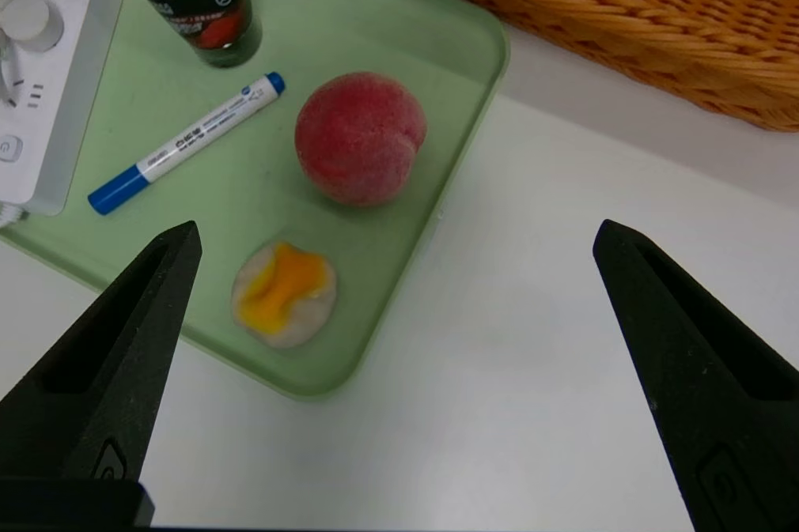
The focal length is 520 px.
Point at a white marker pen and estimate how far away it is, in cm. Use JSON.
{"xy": [261, 92], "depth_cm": 32.5}
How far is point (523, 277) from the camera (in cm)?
30.7
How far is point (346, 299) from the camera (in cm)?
31.4
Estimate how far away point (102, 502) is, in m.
0.05
